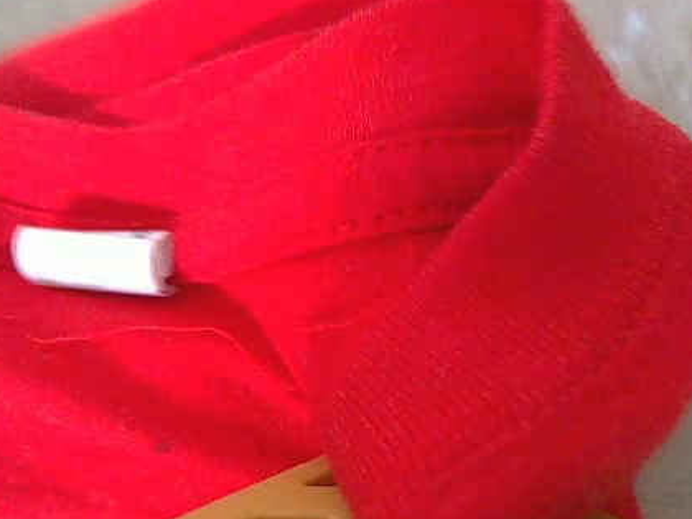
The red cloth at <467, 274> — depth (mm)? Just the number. 69
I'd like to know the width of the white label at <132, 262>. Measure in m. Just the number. 0.010
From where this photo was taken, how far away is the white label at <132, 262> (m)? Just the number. 0.106
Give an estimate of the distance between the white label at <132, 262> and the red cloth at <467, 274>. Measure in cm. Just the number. 6.3
